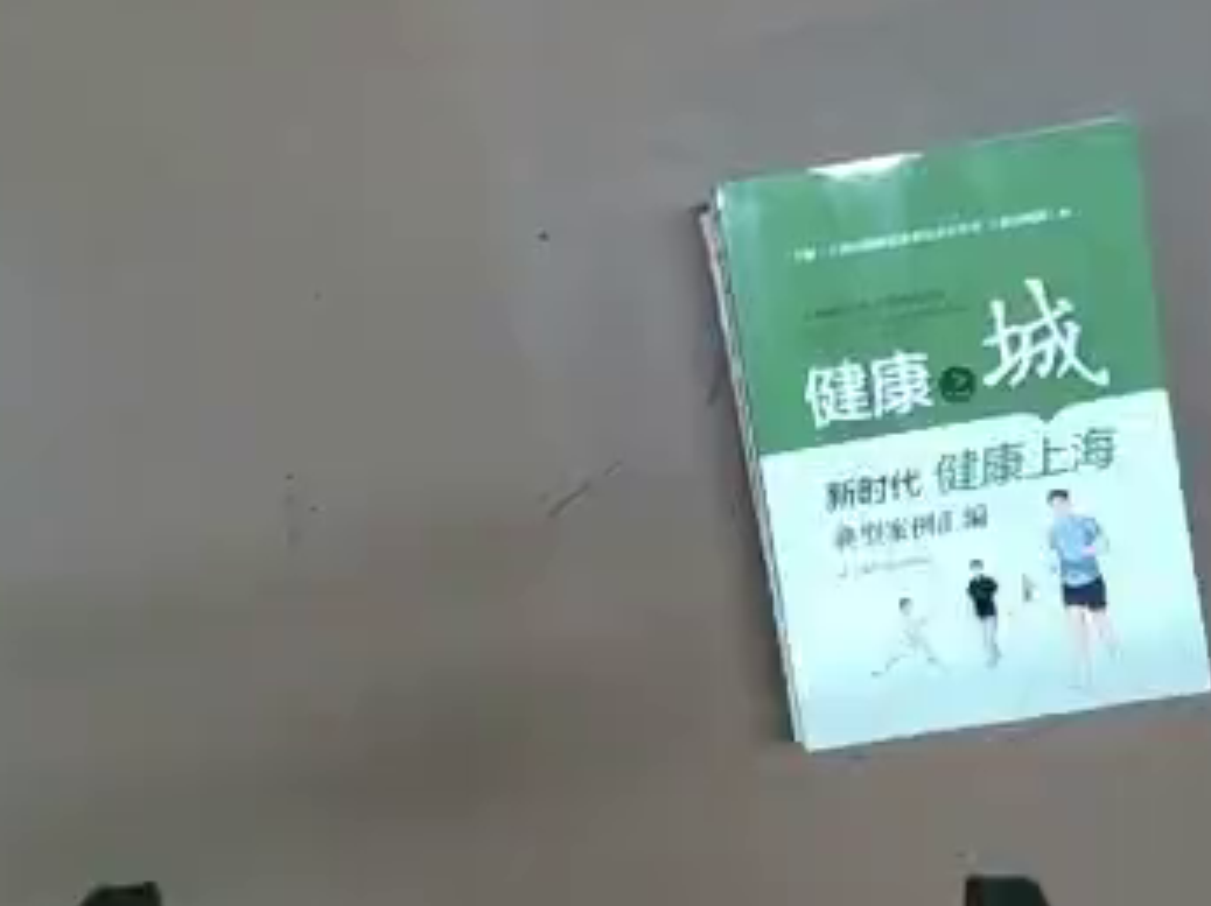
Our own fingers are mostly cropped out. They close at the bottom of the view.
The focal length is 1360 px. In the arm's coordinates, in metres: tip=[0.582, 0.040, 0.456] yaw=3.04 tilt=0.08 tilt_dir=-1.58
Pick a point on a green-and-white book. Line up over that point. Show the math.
Green-and-white book: pixel (964, 439)
Going straight down, the gripper lands at: (643, 496)
Offset right in the image ≈ 0.133 m
Offset up in the image ≈ 0.027 m
Image right, in the arm's axes = (cos(yaw), sin(yaw)) = (cos(3.04), sin(3.04)) = (-0.995, 0.101)
Image up, in the arm's axes = (-sin(yaw), cos(yaw)) = (-0.101, -0.995)
Move = offset right * image right + offset up * image up = 0.133 * (-0.995, 0.101) + 0.027 * (-0.101, -0.995) = (-0.135, -0.013) m
Target = tip + move = (0.582, 0.040) + (-0.135, -0.013) = (0.447, 0.027) m
Length of the move = sqrt((-0.135)^2 + (-0.013)^2) = 0.136 m
Lined up to begin with (within 0.02 m)? 0.136 >= 0.02, so no
